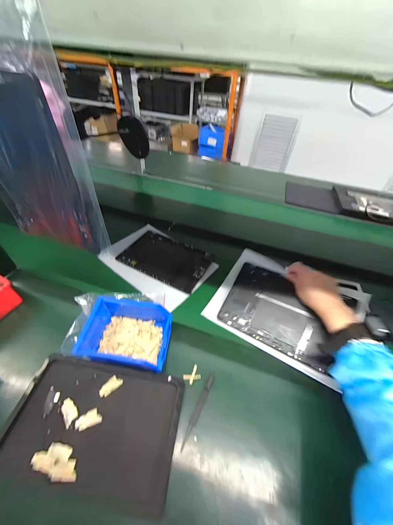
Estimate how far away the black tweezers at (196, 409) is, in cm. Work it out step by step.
Edge pixels: (212, 374), (180, 452)
Real span across the line of sight ≈ 13.9 cm
Span in pixels = √((212 − 180)² + (452 − 374)²) = 84 px
Focal length ≈ 210 px
Distance = focal length × real span / span in pixels = 210 × 13.9 / 84 = 34.8 cm
